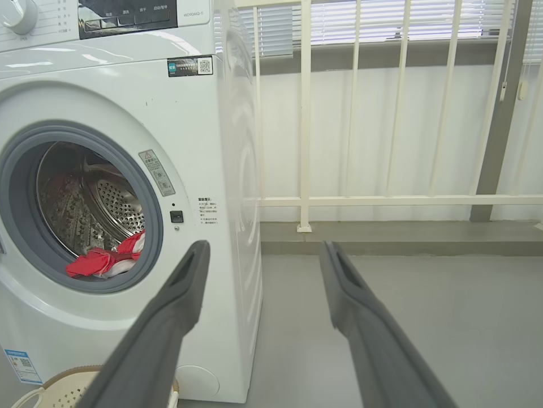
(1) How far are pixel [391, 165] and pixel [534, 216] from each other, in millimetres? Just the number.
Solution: 709
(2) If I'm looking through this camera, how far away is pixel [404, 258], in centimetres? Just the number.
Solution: 119.2
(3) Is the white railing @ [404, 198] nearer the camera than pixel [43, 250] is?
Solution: no
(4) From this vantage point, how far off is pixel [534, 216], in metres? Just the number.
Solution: 1.290
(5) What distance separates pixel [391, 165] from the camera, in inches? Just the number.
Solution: 49.0
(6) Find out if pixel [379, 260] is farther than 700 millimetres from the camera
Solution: yes
